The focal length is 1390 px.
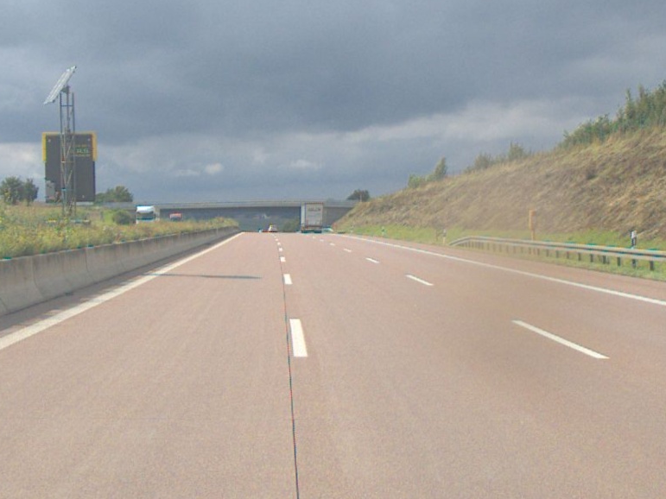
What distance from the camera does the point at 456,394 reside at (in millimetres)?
12336

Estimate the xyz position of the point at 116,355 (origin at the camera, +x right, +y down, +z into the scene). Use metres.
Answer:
(-2.43, 1.12, 15.69)

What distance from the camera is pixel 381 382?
13.2m

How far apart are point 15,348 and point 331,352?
3.67 m

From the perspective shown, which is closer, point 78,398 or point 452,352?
point 78,398

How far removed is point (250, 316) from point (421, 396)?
9929mm

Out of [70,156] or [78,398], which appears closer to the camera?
[78,398]

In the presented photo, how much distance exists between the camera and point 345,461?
887cm

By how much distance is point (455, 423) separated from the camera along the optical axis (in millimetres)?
10515

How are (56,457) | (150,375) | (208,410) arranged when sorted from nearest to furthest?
(56,457) < (208,410) < (150,375)

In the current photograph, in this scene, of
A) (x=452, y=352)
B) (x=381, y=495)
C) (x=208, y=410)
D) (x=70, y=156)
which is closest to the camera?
(x=381, y=495)

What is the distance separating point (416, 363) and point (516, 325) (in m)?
5.53

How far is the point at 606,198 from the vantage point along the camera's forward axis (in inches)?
3063

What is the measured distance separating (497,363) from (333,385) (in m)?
2.79

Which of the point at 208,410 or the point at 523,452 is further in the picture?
the point at 208,410

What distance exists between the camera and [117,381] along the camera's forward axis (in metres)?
13.1

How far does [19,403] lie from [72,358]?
3.59 metres

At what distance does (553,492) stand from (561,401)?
4.05 meters

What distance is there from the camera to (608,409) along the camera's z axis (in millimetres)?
11381

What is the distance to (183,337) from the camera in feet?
58.7

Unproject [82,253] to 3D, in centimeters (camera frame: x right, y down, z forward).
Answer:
(-574, 8, 3205)

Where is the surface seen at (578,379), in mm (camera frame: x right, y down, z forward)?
(2384, 1202, 13543)

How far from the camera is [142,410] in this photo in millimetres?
11054
